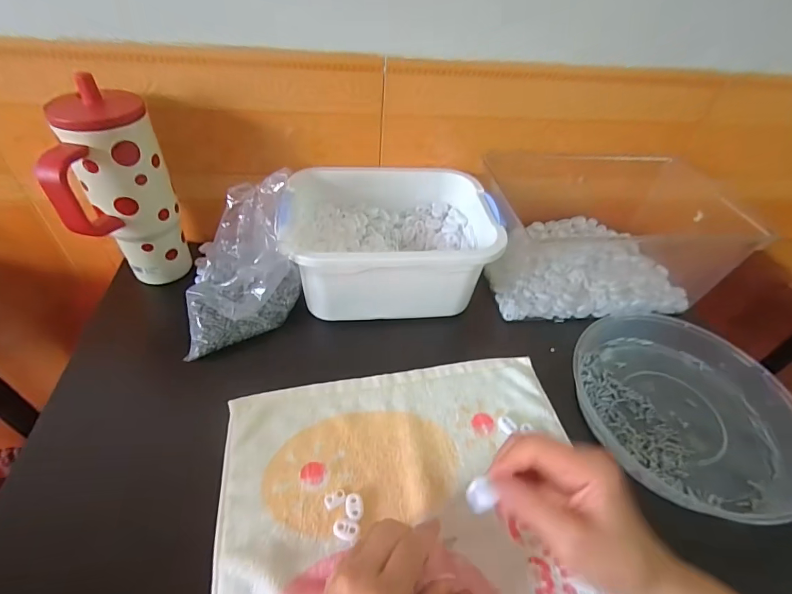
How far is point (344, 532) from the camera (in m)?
0.333
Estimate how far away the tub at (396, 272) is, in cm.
51.2
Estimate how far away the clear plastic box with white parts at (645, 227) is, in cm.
56.6
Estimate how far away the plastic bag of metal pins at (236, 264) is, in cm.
44.9
